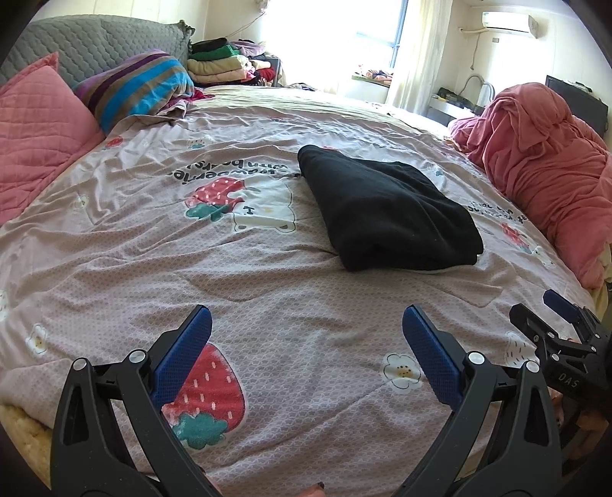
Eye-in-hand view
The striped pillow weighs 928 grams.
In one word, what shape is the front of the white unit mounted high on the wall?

Rectangular

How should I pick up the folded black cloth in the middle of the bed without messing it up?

Support it from underneath and lift it gently so that it stays folded.

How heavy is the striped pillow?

928 grams

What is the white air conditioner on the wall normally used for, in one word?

Cooling

So how far away from us is the point at <129, 260> in this picture? Round it.

Depth: 18 cm.

How far are the point at <412, 298> and the strawberry-print bedspread seen at <268, 306> from each other? Round it.

Best guess: 13 cm.

Does the strawberry-print bedspread seen at <268, 306> appear deeper in the image than the black garment seen at <386, 206>? Yes or no?

no

How far apart, point to point, are the point at <264, 267> and the point at <129, 260>? Round it.

14 cm

